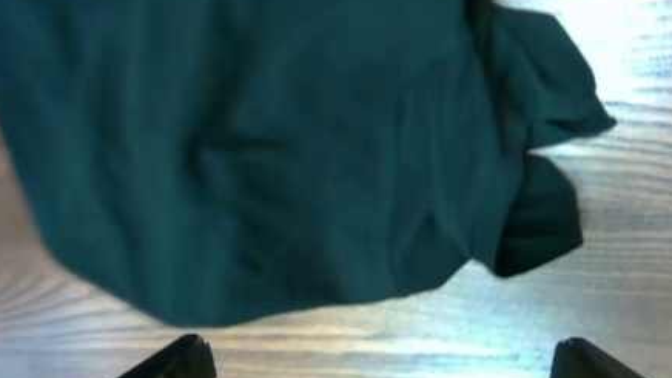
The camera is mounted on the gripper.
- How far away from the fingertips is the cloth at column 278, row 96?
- 0.246 m
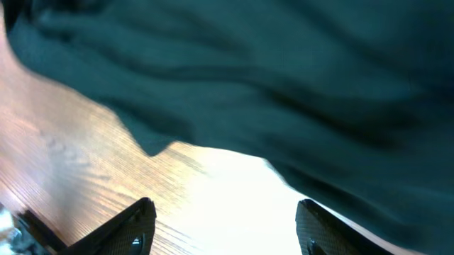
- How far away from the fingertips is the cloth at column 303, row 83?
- 0.126 m
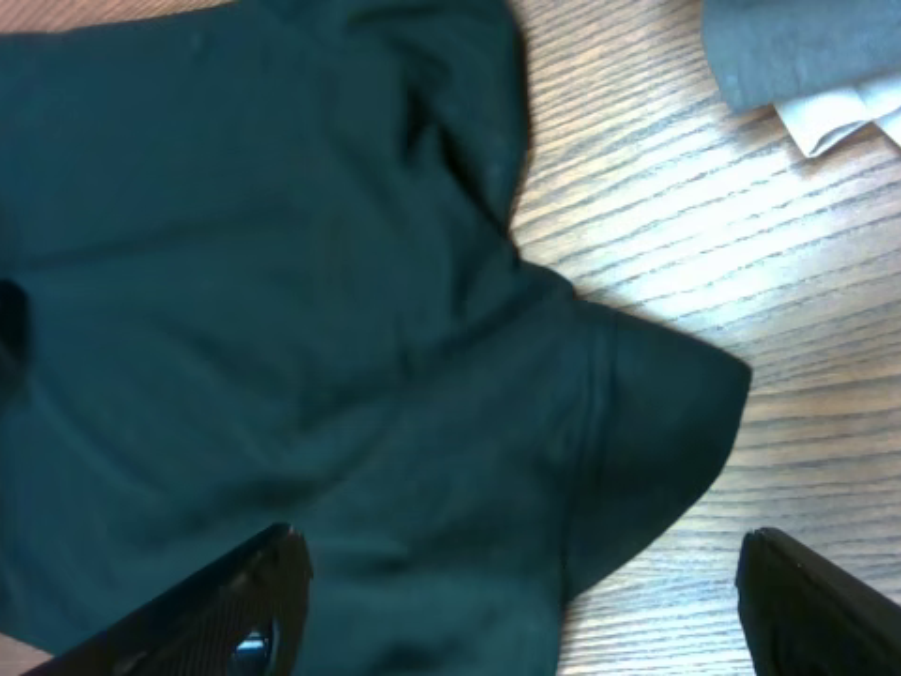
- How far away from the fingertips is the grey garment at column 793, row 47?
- 0.161 m
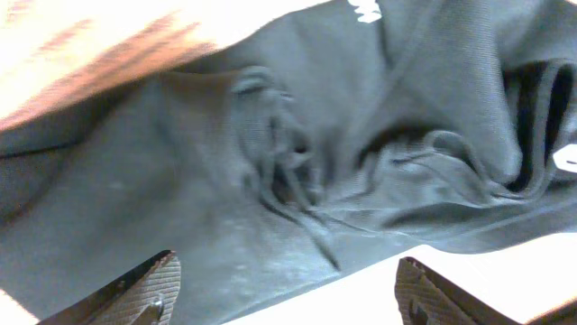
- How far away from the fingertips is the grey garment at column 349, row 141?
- 0.104 m
